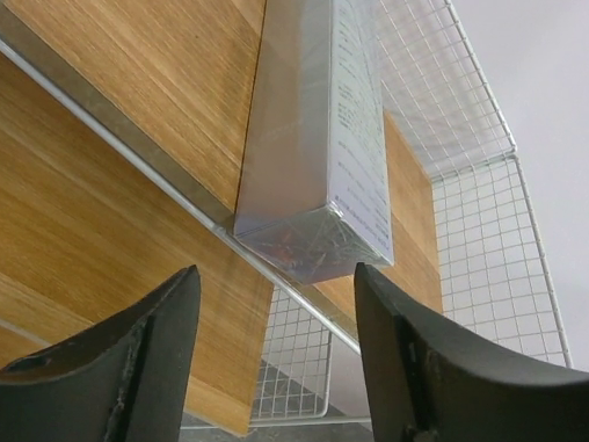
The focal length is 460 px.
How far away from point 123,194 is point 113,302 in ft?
0.255

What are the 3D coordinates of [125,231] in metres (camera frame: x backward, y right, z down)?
(-0.312, -0.117, 0.007)

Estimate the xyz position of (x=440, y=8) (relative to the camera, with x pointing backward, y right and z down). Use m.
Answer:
(-0.287, 0.092, -0.134)

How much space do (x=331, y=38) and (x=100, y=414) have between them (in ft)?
0.493

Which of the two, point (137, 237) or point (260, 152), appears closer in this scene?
point (260, 152)

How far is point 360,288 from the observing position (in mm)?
140

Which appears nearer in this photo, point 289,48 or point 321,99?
point 321,99

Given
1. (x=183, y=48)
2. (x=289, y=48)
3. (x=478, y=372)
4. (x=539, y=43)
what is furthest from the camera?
(x=539, y=43)

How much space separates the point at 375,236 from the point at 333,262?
17 millimetres

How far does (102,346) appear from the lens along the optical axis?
3.22 inches

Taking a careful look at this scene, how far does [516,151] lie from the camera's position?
0.360m

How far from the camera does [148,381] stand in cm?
9.2

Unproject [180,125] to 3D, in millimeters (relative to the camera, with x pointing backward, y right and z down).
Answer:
(-142, -36, -30)

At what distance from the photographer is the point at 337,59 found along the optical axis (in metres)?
0.168

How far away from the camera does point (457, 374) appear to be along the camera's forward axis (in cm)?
6.5

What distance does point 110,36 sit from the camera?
127mm

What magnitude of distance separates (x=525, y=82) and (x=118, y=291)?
0.315 metres

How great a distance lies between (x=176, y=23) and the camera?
154 millimetres

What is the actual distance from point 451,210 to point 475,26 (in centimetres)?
14.0

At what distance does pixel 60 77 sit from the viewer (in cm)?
11.5

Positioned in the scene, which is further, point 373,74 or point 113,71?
point 373,74

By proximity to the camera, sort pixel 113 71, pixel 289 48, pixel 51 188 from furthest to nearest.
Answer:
1. pixel 51 188
2. pixel 289 48
3. pixel 113 71

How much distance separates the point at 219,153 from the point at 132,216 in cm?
18.9
